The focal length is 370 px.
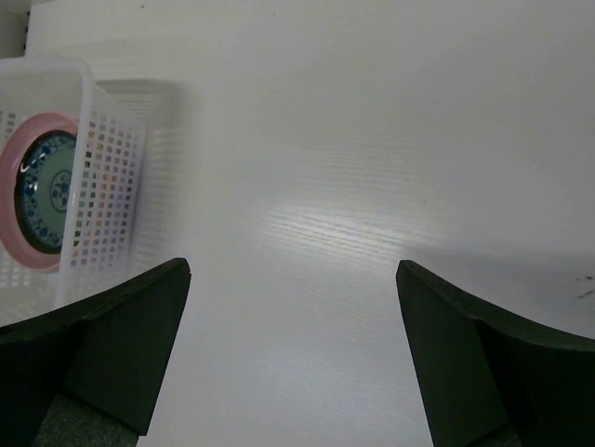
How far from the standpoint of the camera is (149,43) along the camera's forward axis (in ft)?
1.54

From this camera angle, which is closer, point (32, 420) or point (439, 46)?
point (32, 420)

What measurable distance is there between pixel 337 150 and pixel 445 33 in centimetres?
13.3

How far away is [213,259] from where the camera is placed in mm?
405

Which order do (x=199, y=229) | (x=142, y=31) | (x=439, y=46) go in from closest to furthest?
(x=439, y=46) → (x=199, y=229) → (x=142, y=31)

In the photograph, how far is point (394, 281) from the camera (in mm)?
314

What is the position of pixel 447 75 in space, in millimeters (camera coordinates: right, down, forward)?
(118, -120, 301)

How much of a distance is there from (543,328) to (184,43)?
0.48 meters

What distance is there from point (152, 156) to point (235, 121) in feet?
0.43

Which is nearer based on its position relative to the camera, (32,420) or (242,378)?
(32,420)

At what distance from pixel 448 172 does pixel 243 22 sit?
0.916 feet

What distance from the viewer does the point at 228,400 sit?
387 mm

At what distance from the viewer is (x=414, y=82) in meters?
0.31

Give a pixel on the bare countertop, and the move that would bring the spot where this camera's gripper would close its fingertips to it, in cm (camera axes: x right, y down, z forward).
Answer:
(371, 168), offset (6.5, -6.6, 17.8)

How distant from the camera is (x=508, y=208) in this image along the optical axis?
0.910ft

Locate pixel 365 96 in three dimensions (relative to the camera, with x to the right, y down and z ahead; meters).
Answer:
(0.055, -0.114, 0.333)

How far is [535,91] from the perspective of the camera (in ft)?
0.89

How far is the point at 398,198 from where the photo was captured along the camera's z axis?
0.32 metres
